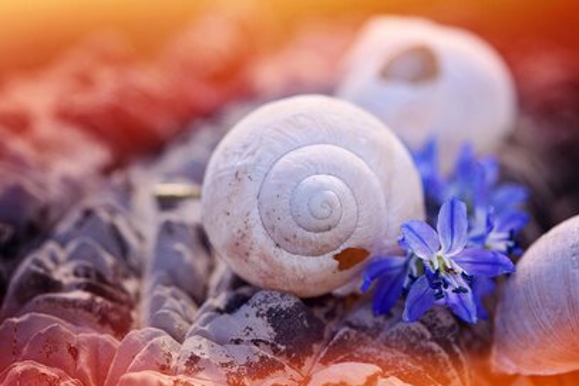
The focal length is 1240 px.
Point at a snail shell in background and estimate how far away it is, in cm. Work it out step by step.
Location: (307, 195)
Opposite edges: (205, 227), (410, 161)
Size in the image = √((410 − 205)² + (227 − 161)²) = 215 px
Physical size ≈ 4.0 cm
Distance = focal length × physical size ÷ size in the image = 1240 × 4.0 ÷ 215 = 23.1 cm
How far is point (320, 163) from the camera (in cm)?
22.4
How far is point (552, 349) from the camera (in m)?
0.234
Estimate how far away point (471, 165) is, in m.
0.260
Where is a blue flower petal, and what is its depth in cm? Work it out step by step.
Location: (484, 262)
Opposite edges: (453, 258), (514, 267)
Size in the image = √((514 − 453)² + (267 − 258)²) = 62 px
Physical size ≈ 1.1 cm
Distance = focal length × physical size ÷ size in the image = 1240 × 1.1 ÷ 62 = 22.0 cm
